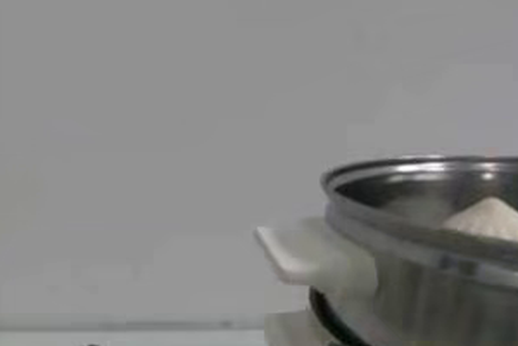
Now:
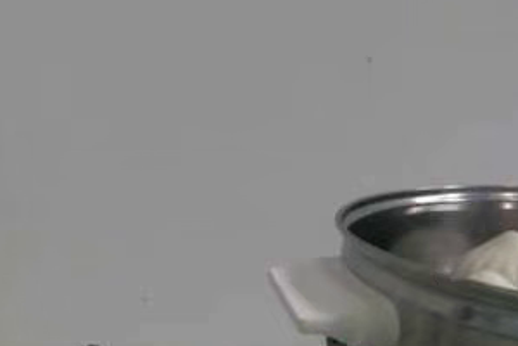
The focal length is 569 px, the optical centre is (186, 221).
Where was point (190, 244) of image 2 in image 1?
[180, 214]
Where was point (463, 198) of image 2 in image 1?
[444, 167]
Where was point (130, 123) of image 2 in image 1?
[122, 93]
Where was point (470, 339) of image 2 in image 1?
[447, 285]
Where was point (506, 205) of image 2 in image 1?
[486, 175]
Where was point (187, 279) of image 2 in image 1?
[176, 249]
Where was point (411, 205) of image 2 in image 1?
[395, 173]
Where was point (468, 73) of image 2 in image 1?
[455, 50]
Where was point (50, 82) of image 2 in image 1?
[43, 50]
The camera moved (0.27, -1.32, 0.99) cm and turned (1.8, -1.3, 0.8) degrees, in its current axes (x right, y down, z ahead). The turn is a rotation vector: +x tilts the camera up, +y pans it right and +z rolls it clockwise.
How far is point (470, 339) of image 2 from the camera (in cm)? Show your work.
In image 1: (447, 285)
Lens distortion: small
Corrected for the turn = (447, 285) rotated by (-1.8, 1.3, -0.8) degrees = (465, 300)
Parallax in y = 300 − 339 = -39 px
Pixels from centre = 300 − 221 = 79 px
Depth = (focal length × move down − pixels from centre × move ahead) / parallax = (569 × (-1.32) − 79 × 0.99) / (-39) = (-751.08 − 78.21) / (-39) = -829.29 / (-39) = 21.3 cm
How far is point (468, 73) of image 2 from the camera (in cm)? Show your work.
In image 1: (455, 50)
Lens distortion: small
Corrected for the turn = (455, 50) rotated by (-1.8, 1.3, -0.8) degrees = (466, 64)
Parallax in y = 64 − 73 = -9 px, too small to triangulate
Estimated depth ≈ 57.1 cm
